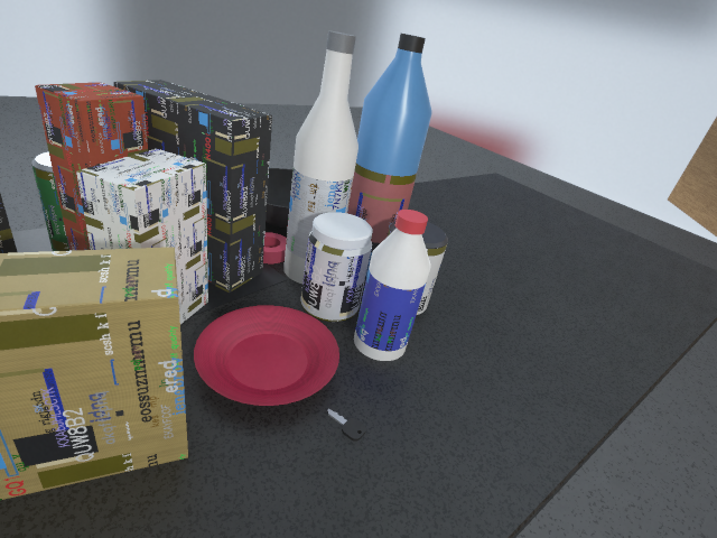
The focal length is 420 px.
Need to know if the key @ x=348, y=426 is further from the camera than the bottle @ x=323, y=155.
Nope.
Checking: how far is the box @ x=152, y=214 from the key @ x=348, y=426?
25.7 cm.
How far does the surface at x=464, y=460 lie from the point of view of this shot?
37.7 cm.
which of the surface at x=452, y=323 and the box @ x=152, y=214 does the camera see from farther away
The surface at x=452, y=323.
